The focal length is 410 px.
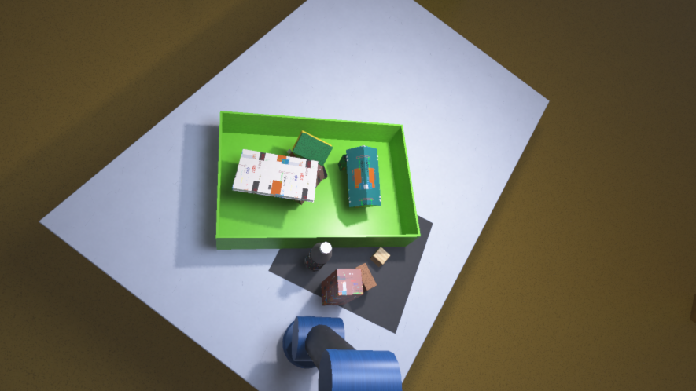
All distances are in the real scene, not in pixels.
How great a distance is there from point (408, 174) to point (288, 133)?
426 millimetres

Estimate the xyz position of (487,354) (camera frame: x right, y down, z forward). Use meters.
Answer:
(0.693, 0.789, 2.031)

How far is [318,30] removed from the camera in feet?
5.324

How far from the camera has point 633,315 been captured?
236.3 cm

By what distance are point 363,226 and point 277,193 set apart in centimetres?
33.2

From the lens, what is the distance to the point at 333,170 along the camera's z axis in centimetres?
139.5

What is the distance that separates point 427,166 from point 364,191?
0.370 metres

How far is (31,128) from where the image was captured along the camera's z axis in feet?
6.054

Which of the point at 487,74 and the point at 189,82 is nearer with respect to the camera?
the point at 487,74

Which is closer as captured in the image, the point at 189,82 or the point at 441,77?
the point at 441,77

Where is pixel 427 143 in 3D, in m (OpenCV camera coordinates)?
(0.302, -0.199, 1.556)

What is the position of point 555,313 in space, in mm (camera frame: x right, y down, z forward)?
(1127, 643, 2226)

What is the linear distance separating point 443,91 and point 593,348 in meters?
1.644

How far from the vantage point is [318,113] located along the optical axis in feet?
4.831

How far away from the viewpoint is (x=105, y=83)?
202.3 centimetres

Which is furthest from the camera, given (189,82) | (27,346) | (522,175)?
(522,175)

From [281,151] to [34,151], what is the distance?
1.254 m

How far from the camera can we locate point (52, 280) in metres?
1.644

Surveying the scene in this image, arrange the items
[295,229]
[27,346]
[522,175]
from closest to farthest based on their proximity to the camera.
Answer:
[295,229]
[27,346]
[522,175]

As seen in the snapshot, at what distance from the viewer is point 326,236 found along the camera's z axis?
117.4 cm

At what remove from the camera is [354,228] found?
1335 mm

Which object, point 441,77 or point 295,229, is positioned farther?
point 441,77

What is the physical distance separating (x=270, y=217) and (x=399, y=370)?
0.720 m
